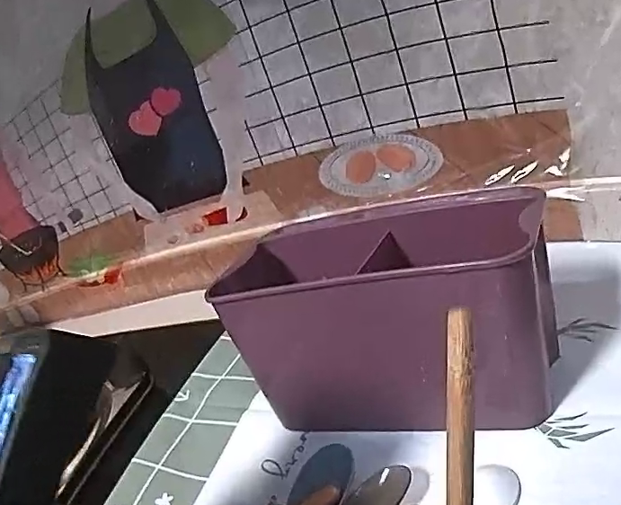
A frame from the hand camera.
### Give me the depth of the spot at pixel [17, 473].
15.5 centimeters.

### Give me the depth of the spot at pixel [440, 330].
26.0 centimeters.

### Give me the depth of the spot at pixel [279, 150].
52.0 centimeters.

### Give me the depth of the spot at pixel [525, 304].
24.0 centimeters.

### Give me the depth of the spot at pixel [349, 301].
27.4 centimeters.

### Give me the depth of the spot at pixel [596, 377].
28.1 centimeters.

